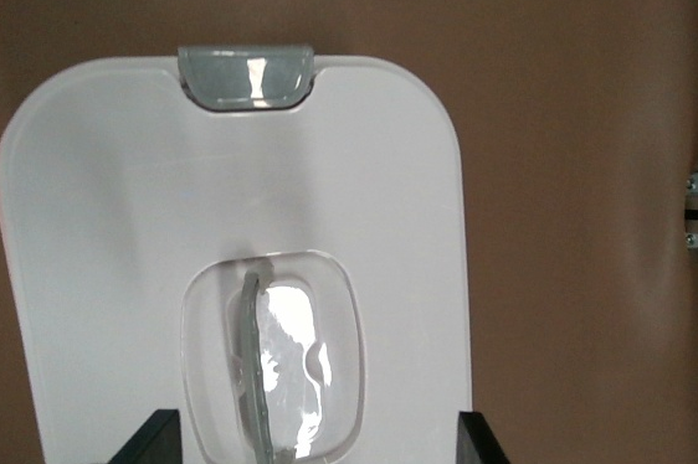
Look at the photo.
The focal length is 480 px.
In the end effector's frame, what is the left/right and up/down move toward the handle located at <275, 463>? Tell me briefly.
The gripper should go 0.031 m left and 0.060 m down.
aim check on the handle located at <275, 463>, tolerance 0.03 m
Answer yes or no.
no
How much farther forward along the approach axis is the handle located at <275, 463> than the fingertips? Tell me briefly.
0.094 m forward.
